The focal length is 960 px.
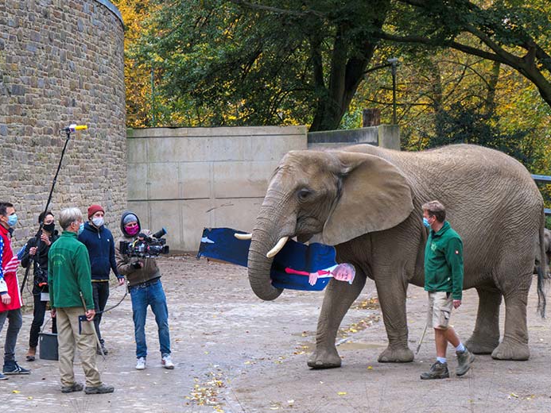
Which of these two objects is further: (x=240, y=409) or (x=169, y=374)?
(x=169, y=374)

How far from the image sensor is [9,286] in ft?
32.9

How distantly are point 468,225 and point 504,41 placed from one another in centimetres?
1321

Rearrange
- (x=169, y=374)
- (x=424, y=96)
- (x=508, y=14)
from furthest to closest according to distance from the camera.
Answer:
(x=424, y=96), (x=508, y=14), (x=169, y=374)

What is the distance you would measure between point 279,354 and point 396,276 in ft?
7.23

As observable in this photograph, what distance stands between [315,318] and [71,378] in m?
6.04

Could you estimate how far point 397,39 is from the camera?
24.2m

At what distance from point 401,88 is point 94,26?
72.1ft

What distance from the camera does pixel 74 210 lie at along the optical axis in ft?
30.8

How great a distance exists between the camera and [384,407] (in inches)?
325

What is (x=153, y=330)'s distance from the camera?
45.0ft

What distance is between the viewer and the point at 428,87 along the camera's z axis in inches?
1516

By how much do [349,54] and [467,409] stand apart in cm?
2048

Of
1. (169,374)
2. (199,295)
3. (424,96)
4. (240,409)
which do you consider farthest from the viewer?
(424,96)

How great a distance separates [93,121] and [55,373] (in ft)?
34.0

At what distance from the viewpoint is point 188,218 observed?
1004 inches

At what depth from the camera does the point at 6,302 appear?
9856 mm

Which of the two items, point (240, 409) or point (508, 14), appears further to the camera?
point (508, 14)

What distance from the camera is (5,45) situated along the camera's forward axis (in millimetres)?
15711

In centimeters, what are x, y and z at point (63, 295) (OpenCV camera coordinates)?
(-203, 85, 913)

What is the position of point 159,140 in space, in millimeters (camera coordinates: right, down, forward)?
(-3078, -1761, 25354)

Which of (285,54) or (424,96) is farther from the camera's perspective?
(424,96)

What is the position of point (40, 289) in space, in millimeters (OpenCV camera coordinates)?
(-2769, 981, 11278)
